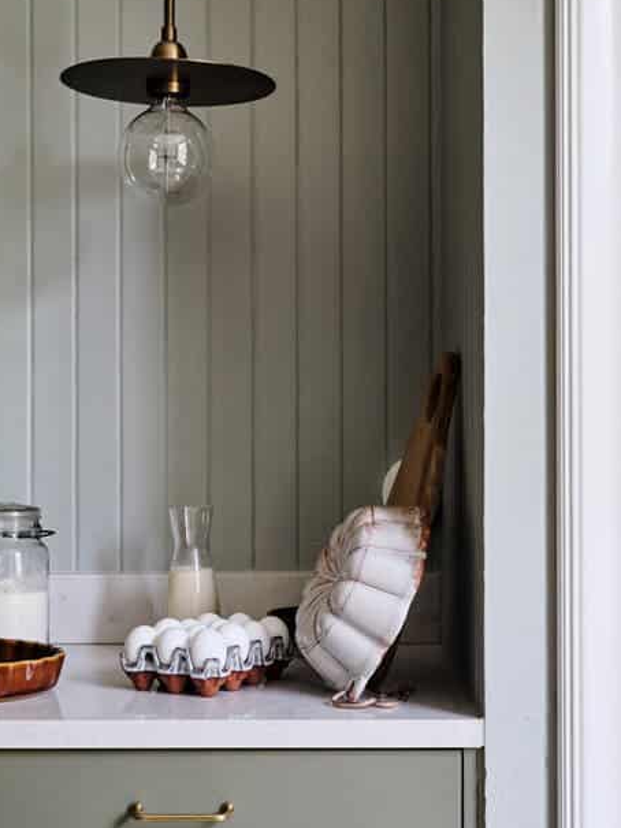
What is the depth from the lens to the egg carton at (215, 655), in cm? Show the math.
Opposite edges: (119, 661), (291, 652)
Real size parallel to the image plane ~ 22.2 cm
Size in pixels = sqrt((291 - 119)**2 + (661 - 652)**2) = 172 px
Focal length ~ 1390 px
Distance from the camera = focal length * real size / size in pixels = 1390 * 22.2 / 172 = 179.4 cm
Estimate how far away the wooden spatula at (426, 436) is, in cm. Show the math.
Opposite edges: (455, 353), (410, 512)
Real size parallel to the image plane ~ 21.9 cm
Size in pixels = sqrt((455 - 410)**2 + (512 - 353)**2) = 165 px
Distance from the camera = focal length * real size / size in pixels = 1390 * 21.9 / 165 = 184.5 cm
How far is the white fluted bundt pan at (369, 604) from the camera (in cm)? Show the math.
Opposite edges: (417, 512), (333, 699)
Real size parallel to the image plane ~ 25.5 cm
Size in pixels = sqrt((417 - 333)**2 + (699 - 512)**2) = 205 px
Distance from the camera = focal length * real size / size in pixels = 1390 * 25.5 / 205 = 172.9 cm
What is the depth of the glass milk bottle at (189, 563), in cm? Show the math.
Opposite edges: (191, 505), (191, 619)
Real size parallel to the image plane ~ 16.7 cm
Size in pixels = 619 - 505 = 114 px
Distance from the camera = focal length * real size / size in pixels = 1390 * 16.7 / 114 = 203.6 cm
